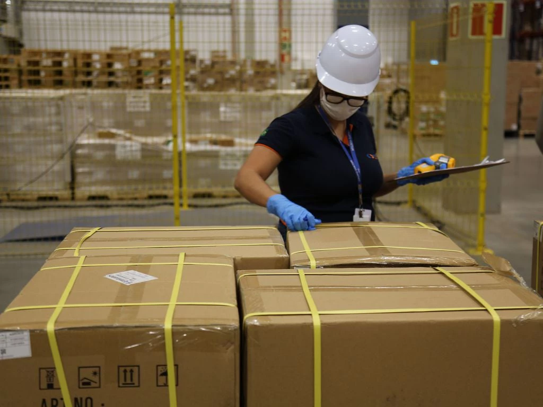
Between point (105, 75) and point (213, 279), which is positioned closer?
point (213, 279)

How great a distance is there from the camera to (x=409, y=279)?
70.7 inches

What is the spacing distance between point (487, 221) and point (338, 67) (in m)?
5.13

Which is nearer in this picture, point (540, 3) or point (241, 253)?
point (241, 253)

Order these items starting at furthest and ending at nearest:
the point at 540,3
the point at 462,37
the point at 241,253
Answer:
the point at 540,3 > the point at 462,37 > the point at 241,253

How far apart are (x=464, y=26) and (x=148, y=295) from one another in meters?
6.13

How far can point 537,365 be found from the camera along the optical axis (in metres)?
1.50

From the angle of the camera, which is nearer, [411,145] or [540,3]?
[411,145]

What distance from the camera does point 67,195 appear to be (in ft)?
25.1

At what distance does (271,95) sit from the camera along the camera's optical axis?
771 centimetres

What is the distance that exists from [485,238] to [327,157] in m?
4.20

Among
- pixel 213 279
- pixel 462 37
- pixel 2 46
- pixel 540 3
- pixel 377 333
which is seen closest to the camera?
pixel 377 333

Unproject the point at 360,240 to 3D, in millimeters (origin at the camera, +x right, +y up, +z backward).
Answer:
(312, -129, -2176)

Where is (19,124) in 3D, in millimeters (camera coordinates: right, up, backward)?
(-2986, 935, -7387)

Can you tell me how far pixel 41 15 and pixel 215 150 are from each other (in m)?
6.87

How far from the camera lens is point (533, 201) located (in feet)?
27.4

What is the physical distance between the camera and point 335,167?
2801 millimetres

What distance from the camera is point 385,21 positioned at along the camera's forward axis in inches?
257

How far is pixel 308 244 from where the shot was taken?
2.14 meters

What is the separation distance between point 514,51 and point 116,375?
19437 millimetres

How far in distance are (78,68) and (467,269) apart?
6153 mm

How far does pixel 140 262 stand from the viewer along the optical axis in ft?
6.17

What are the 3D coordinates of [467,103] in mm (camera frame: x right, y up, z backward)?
(2163, 1100, -6852)
